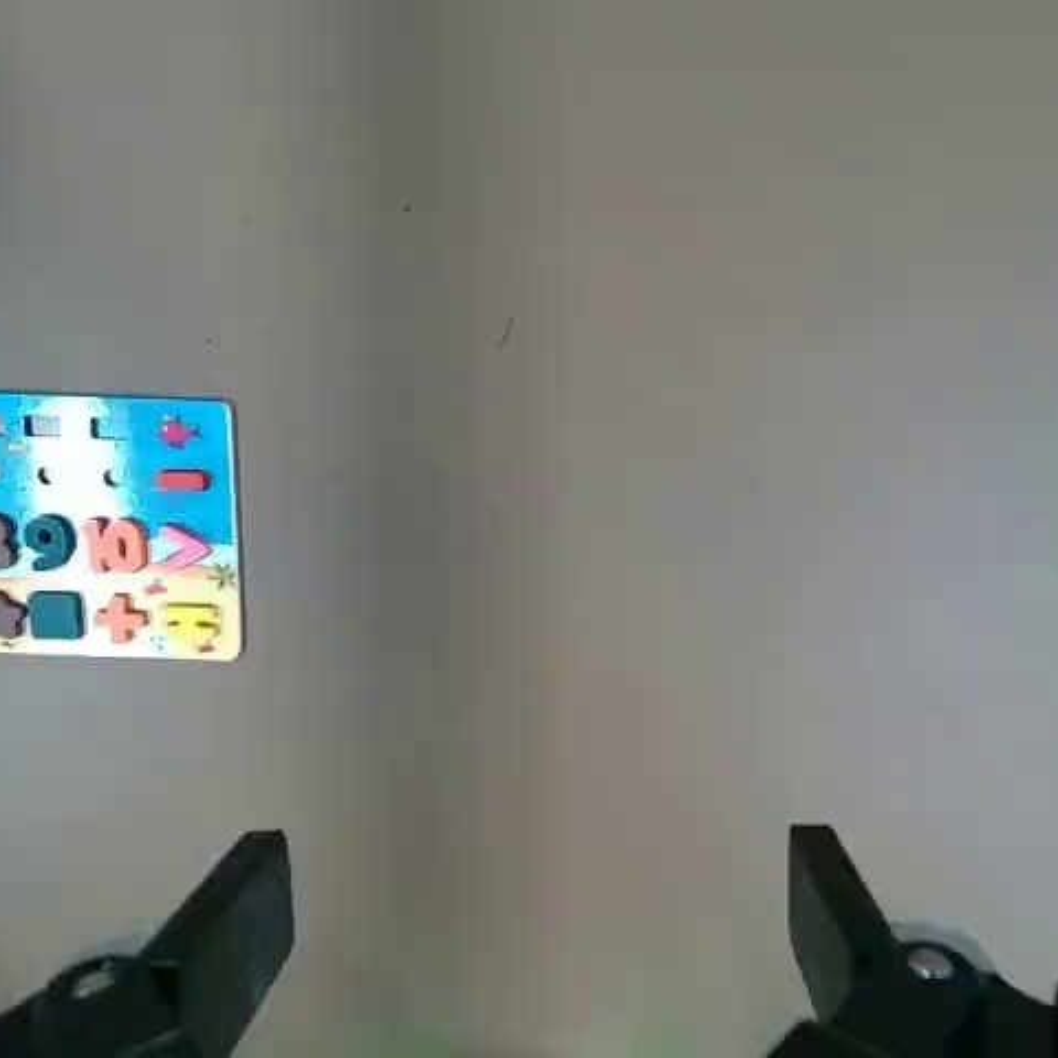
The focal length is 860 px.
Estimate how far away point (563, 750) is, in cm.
59.8
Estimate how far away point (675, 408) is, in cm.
55.6
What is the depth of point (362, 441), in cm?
56.4
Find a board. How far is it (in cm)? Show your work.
Location: (58, 523)
Endpoints: (59, 653), (68, 395)
Apparent size = √((68 - 59)² + (653 - 395)²) = 258 px
Physical size ≈ 17.9 cm
Depth = focal length · physical size / apparent size = 860 · 17.9 / 258 = 59.7 cm
